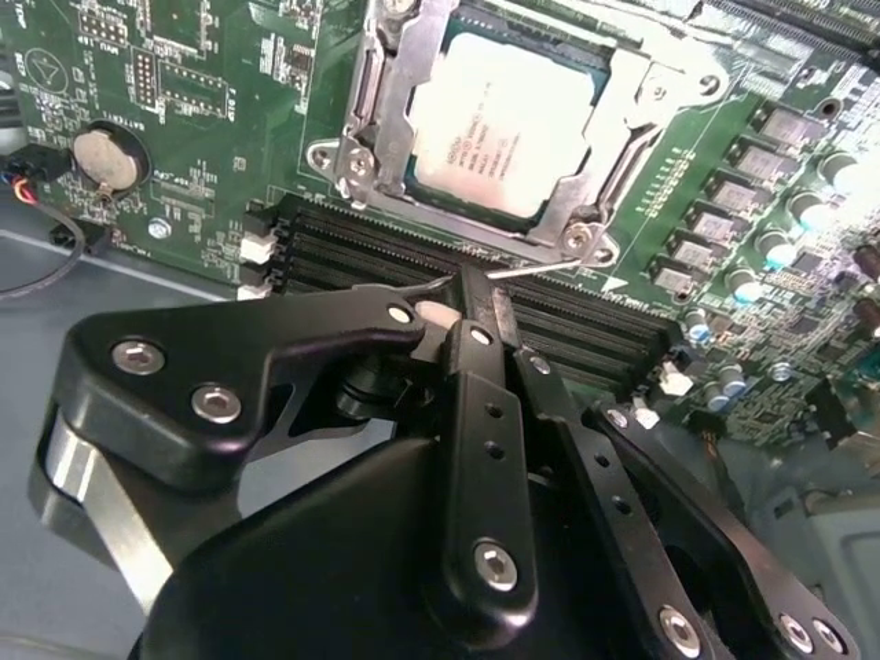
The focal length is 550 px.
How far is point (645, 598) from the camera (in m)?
0.067
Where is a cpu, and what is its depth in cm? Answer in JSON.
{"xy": [516, 123], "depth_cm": 14.7}
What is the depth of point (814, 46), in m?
0.132
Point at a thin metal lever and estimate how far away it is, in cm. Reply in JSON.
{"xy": [539, 268], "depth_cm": 18.4}
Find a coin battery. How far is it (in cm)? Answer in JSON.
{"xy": [112, 157], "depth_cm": 17.1}
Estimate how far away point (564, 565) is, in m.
0.077
